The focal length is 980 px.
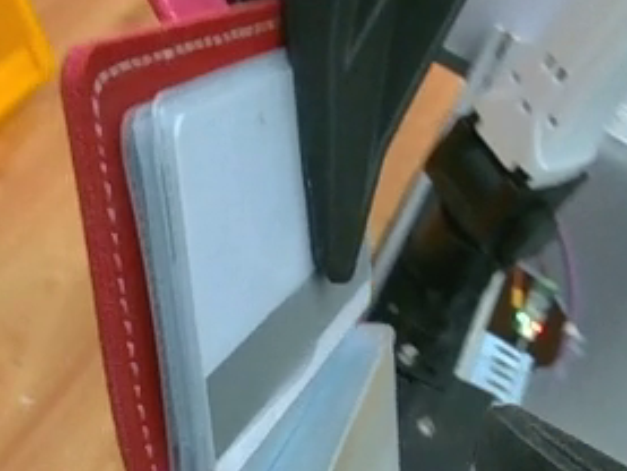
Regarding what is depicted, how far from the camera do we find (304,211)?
0.566 feet

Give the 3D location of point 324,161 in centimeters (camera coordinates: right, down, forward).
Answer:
(0.1, -1.2, 17.1)

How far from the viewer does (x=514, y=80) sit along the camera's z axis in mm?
584

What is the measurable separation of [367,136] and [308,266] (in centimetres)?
2.9

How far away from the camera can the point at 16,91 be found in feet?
2.134

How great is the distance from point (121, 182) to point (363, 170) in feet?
0.236

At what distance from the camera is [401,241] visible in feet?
2.414

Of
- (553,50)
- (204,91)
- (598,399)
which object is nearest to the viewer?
(204,91)

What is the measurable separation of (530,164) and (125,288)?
495 mm

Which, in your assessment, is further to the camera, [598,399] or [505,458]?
[598,399]

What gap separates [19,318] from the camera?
58.5cm

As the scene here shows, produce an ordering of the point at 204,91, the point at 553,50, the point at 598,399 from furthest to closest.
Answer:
the point at 598,399 > the point at 553,50 > the point at 204,91

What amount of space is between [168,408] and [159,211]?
1.06 inches

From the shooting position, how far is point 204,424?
0.431 feet

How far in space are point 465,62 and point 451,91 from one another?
0.085 metres

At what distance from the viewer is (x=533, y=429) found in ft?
0.429

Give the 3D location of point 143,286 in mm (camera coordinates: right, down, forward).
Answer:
(-22, 7, 124)

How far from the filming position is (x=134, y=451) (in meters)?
0.126

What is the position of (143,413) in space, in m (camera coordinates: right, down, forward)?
(-0.023, 0.023, 0.126)

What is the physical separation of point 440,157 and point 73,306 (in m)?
0.251

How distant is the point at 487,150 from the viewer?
0.610 m
